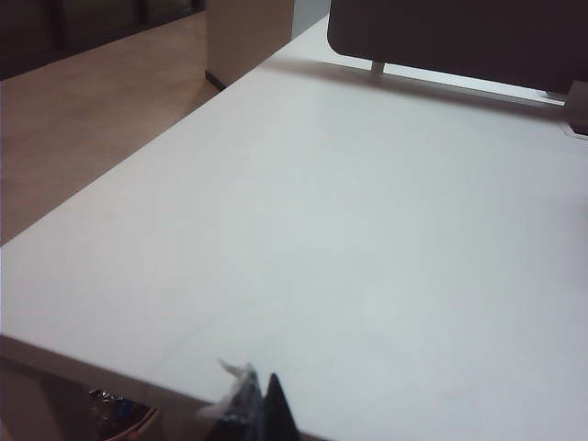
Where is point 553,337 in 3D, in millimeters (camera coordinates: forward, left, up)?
(288, -173, -80)

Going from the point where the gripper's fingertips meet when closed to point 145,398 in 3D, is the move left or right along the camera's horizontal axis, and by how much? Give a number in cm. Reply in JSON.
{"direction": "left", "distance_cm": 7.9}

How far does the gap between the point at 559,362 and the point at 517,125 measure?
45.5cm

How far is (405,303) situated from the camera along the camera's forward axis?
0.30 meters

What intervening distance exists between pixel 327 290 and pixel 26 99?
277.2 cm

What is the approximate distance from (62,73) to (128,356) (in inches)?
125.72

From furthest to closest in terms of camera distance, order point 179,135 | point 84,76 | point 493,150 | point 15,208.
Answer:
point 84,76
point 15,208
point 493,150
point 179,135

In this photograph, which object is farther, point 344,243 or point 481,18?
point 481,18

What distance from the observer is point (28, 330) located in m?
0.25

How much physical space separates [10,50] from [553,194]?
135.21 inches

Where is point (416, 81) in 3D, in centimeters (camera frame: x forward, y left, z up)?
(76.5, -20.9, 25.7)

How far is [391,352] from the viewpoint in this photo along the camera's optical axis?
26.4cm

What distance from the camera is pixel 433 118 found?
2.031 ft

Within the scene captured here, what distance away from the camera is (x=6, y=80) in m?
2.63

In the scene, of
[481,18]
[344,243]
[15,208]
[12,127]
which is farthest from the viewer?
[12,127]

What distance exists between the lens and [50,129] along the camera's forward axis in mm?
2147

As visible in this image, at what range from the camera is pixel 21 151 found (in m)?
1.95

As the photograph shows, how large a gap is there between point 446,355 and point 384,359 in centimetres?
4.2

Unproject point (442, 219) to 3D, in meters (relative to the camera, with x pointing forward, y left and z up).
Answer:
(0.397, -0.134, 0.002)

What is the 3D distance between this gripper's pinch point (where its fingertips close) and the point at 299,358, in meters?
0.17

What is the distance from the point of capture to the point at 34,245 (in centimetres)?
31.4

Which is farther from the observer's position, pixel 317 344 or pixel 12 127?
pixel 12 127

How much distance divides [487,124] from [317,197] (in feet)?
1.16

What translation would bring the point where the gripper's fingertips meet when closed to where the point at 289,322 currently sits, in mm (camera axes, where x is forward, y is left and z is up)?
(182, -1, -29)

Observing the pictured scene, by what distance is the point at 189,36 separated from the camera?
3.93 metres

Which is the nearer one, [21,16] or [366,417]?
[366,417]

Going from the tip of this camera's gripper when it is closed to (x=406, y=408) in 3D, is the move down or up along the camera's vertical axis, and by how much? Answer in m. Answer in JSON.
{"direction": "down", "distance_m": 0.066}
